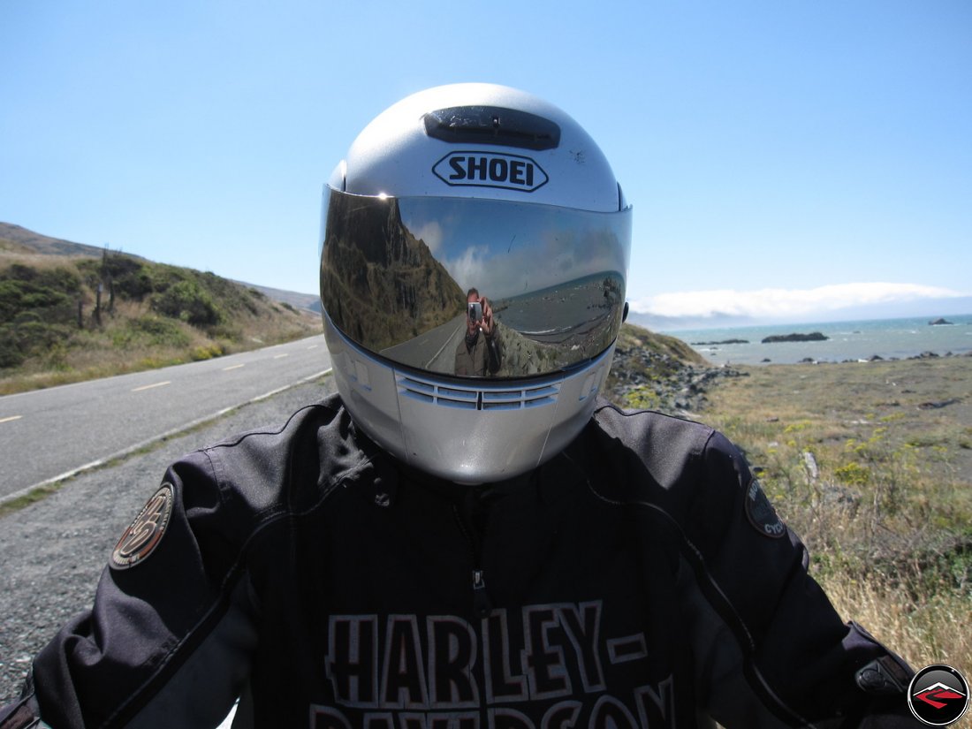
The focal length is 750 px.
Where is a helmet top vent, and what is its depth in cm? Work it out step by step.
Location: (492, 127)
Endpoints: (423, 119), (559, 133)
Span in pixels = √((559 − 423)² + (133 − 119)²) = 137 px
True span ≈ 11.3 cm
Distance from the camera = focal length × true span / span in pixels = 750 × 11.3 / 137 = 61.9 cm
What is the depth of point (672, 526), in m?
0.58
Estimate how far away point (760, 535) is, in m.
0.58
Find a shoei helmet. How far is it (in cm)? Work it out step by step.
Location: (467, 261)
Endpoints: (467, 480), (478, 84)
Span in pixels = √((478 − 467)² + (480 − 84)²) = 396 px
True span ≈ 32.0 cm
Distance from the camera = focal length × true span / span in pixels = 750 × 32.0 / 396 = 60.6 cm
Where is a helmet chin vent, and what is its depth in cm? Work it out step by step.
Location: (477, 396)
Endpoints: (399, 390), (555, 399)
Span in pixels = √((555 − 399)² + (399 − 390)²) = 156 px
True span ≈ 12.2 cm
Distance from the camera = focal length × true span / span in pixels = 750 × 12.2 / 156 = 58.7 cm
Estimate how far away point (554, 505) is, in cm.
58.7
